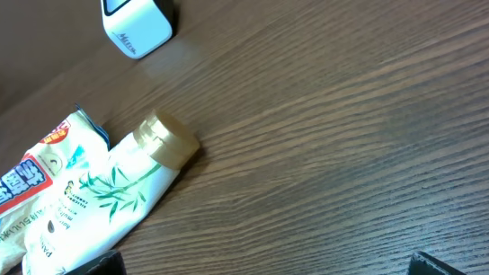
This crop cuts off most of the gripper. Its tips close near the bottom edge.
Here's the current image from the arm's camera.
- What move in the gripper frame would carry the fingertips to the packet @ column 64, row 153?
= Left by 22.4 cm, down by 5.5 cm and forward by 22.2 cm.
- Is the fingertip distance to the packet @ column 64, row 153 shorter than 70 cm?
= Yes.
